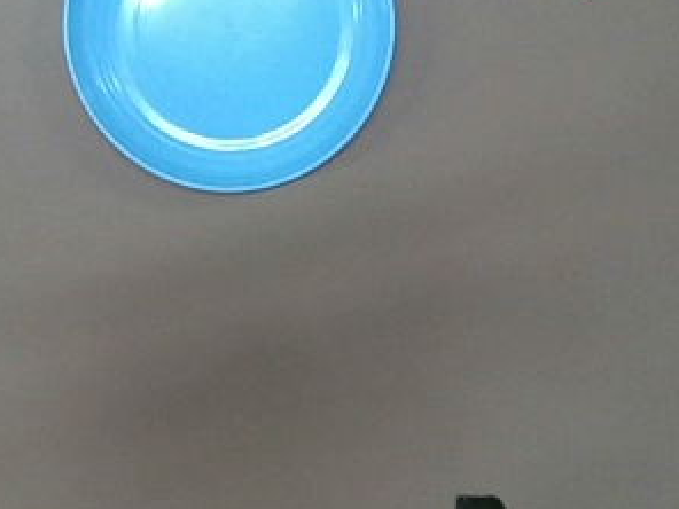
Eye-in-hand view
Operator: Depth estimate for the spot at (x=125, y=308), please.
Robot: 57 centimetres
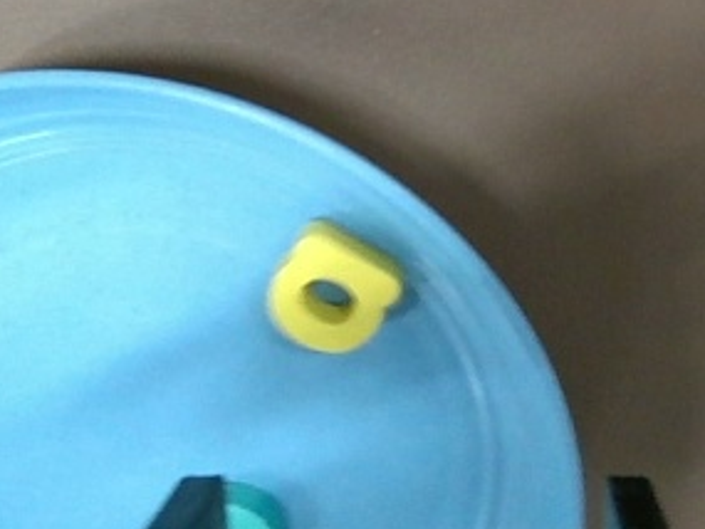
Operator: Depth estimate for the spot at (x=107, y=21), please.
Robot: 20 centimetres
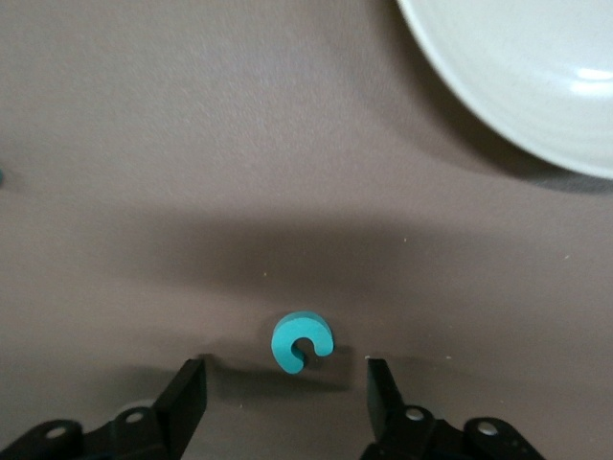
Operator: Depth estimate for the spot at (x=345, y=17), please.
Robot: 14 centimetres
